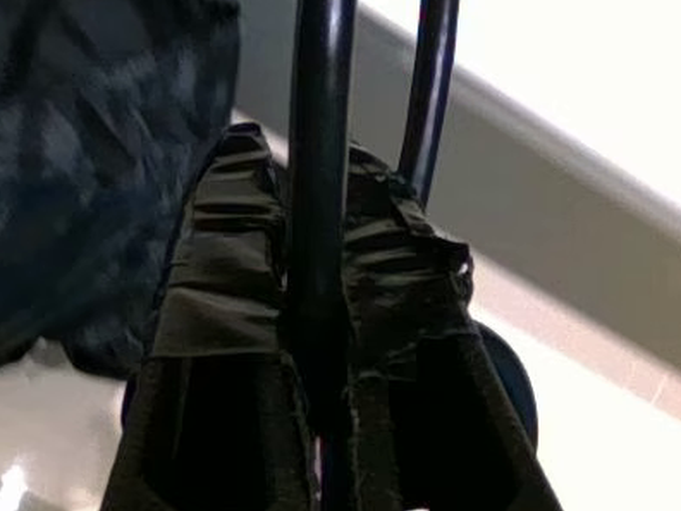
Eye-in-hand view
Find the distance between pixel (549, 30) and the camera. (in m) 0.237m
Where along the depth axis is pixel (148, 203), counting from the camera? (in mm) 232mm
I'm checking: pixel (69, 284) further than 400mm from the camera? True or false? false
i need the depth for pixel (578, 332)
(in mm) 397mm
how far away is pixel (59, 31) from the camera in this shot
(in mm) 236mm
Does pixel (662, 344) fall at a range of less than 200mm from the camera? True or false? false
